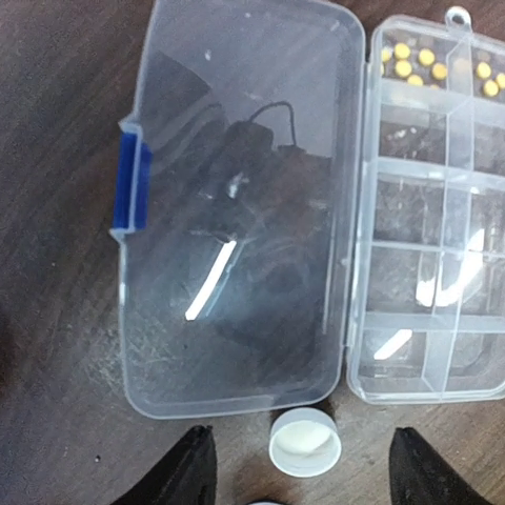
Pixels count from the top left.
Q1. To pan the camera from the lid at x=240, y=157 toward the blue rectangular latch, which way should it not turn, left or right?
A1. Right.

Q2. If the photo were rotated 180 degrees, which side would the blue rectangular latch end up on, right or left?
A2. Right.

